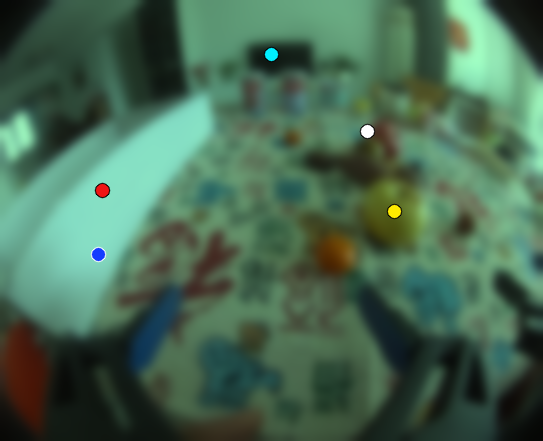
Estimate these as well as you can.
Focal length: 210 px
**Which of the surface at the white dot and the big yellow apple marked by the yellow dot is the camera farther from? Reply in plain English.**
That's the surface at the white dot.

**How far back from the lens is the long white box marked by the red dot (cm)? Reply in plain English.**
Approximately 15.6 centimeters.

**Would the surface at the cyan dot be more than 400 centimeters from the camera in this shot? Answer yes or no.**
No.

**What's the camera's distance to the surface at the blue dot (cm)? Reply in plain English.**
The depth is 15.4 centimeters.

